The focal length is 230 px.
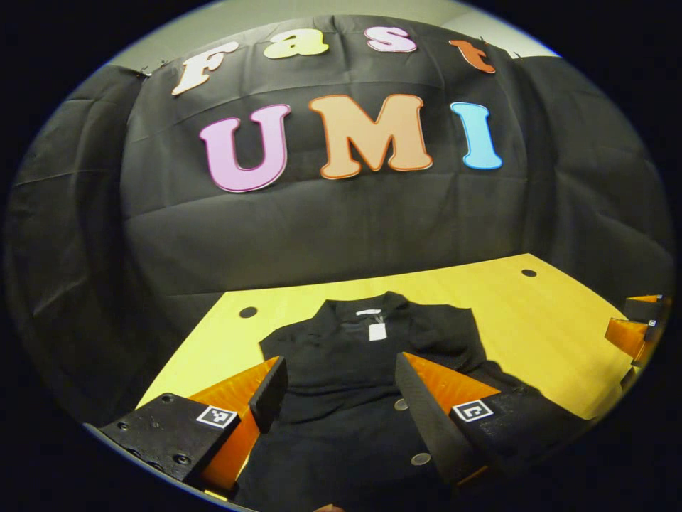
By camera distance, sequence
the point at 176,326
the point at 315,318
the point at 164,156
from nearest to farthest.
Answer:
the point at 315,318 < the point at 164,156 < the point at 176,326

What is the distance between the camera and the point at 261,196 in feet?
1.991

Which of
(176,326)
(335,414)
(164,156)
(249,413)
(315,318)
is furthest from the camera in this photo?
(176,326)

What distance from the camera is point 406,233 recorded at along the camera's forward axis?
670 mm

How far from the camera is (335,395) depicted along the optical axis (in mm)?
272

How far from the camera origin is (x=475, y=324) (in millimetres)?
362

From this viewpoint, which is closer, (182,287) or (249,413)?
(249,413)

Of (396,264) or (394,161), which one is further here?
(396,264)

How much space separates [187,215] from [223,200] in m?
0.152

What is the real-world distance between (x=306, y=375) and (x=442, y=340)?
23.3 centimetres

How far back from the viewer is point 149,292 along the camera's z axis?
68.1cm

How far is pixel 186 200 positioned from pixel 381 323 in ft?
2.336

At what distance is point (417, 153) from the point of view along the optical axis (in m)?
0.581

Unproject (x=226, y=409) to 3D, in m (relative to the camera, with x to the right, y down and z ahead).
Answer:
(-0.048, 0.074, 0.065)

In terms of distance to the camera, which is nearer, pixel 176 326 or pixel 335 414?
pixel 335 414

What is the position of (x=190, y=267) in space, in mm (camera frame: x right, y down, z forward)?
(-528, 45, 664)

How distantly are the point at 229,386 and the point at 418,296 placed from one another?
52.9cm

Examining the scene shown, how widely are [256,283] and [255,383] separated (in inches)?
25.77

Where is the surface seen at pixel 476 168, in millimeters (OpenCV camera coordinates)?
(442, -325, 584)

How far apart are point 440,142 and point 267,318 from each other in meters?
0.758

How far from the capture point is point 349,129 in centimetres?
55.0

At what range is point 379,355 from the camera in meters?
0.340

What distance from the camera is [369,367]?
31.6 cm
